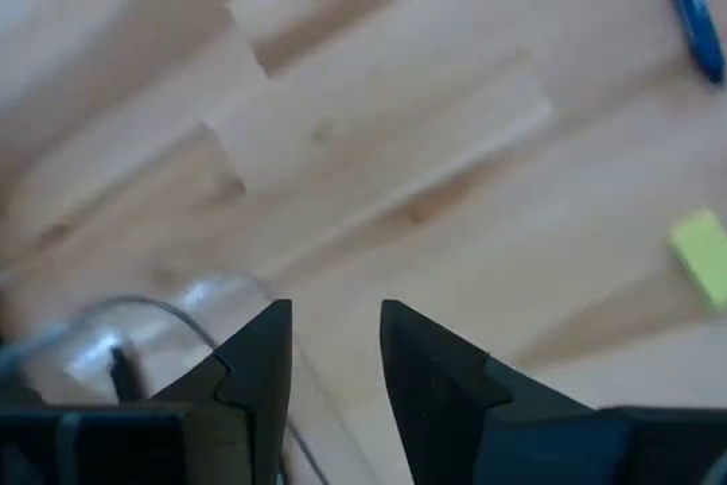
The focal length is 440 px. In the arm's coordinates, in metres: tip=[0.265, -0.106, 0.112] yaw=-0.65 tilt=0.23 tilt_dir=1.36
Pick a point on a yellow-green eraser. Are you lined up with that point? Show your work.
Yellow-green eraser: pixel (704, 256)
Spot straight below the gripper: (346, 249)
Gap right in the picture ≈ 0.178 m
Gap up in the picture ≈ -0.001 m
Picture right, in the arm's axes = (cos(yaw), sin(yaw)) = (cos(-0.65), sin(-0.65)) = (0.796, -0.605)
Picture up, in the arm's axes = (-sin(yaw), cos(yaw)) = (0.605, 0.796)
Move = gap right × picture right + gap up × picture up = 0.178 × (0.796, -0.605) + (-0.001) × (0.605, 0.796) = (0.141, -0.108) m
Target = tip + move = (0.265, -0.106) + (0.141, -0.108) = (0.406, -0.214) m
Distance to move = √(0.141² + (-0.108)²) = 0.178 m
Lined up (within 0.02 m)? 0.178 ≥ 0.02, so no
